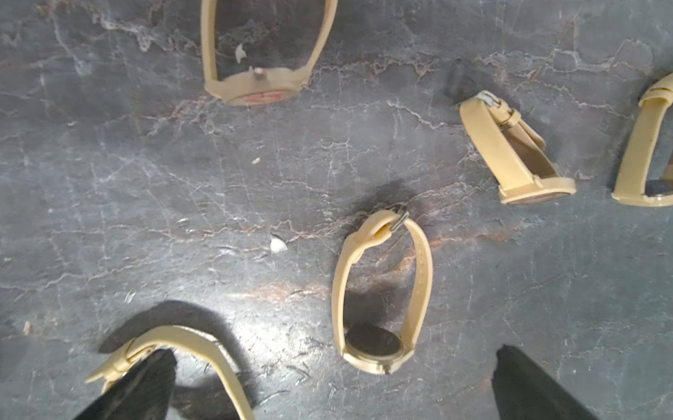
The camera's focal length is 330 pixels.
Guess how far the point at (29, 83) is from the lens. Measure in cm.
Its depth is about 12.2 centimeters.
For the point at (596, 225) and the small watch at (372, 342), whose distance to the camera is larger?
The more distant is the point at (596, 225).
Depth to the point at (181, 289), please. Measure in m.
About 0.160 meters from the camera.
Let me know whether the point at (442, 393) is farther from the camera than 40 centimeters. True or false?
false
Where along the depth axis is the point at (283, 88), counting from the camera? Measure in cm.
Estimated at 12.0 centimeters.
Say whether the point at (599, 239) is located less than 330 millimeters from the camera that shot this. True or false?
true
